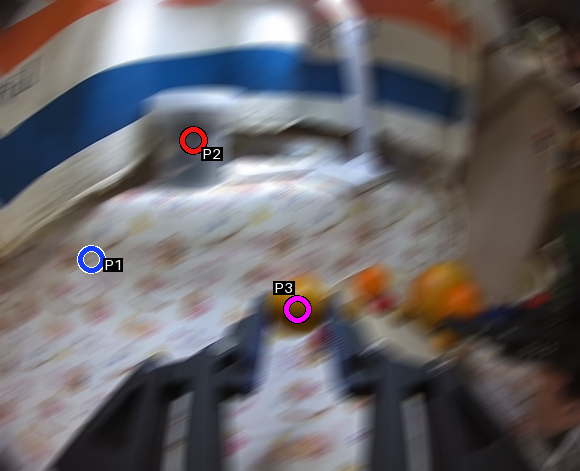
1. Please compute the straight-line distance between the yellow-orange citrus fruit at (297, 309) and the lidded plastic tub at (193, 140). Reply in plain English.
I'd say 0.198 m.
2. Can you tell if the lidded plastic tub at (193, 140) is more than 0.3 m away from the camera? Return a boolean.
False
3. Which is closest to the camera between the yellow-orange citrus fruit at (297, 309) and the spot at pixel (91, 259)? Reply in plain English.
The yellow-orange citrus fruit at (297, 309) is nearer the lens.
